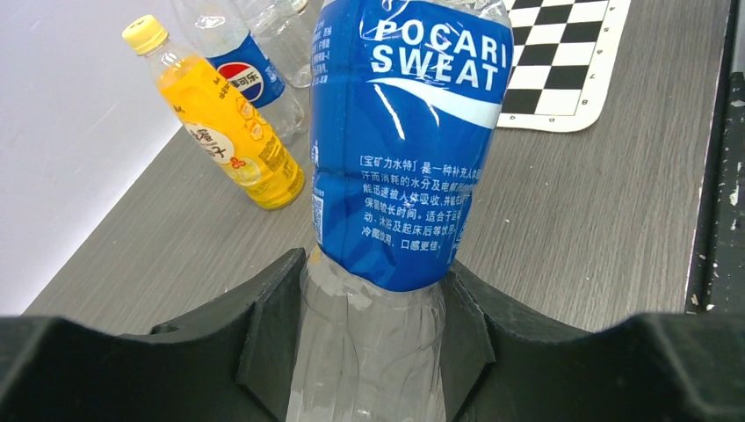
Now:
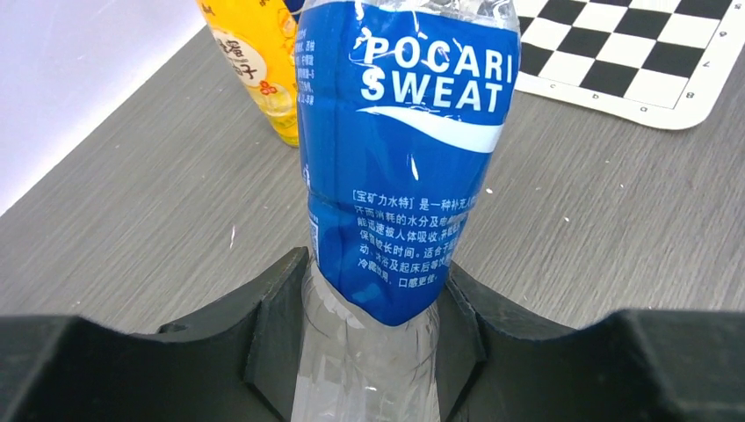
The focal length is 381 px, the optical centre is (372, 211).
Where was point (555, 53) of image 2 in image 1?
hidden
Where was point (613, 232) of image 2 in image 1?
[546, 223]
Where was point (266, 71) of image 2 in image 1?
[234, 149]
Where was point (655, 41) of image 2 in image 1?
[550, 66]
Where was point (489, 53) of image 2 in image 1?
moved
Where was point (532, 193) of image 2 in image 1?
[475, 206]
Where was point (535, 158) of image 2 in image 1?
hidden
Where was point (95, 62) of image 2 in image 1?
[89, 173]
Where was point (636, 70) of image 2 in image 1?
[540, 91]
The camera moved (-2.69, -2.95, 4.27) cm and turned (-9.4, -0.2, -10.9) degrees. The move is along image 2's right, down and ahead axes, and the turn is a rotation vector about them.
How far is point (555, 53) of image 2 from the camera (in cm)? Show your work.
Match in image 1: hidden, so can't triangulate
Depth by eye ≈ 36.3 cm
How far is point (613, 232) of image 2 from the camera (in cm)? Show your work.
Match in image 1: (546, 223)
Lens distortion: small
Without the rotation = (546, 223) rotated by (9.4, 0.2, 10.9) degrees = (548, 194)
Parallax in x = 548 − 613 = -65 px
Pixels from centre = 548 − 372 = 176 px
Depth = (focal length × move right − pixels from centre × move ahead) ÷ parallax = (381 × (-2.69) − 176 × 4.27) ÷ (-65) = (-1024.89 − 751.52) ÷ (-65) = -1776.41 ÷ (-65) = 27.3 cm
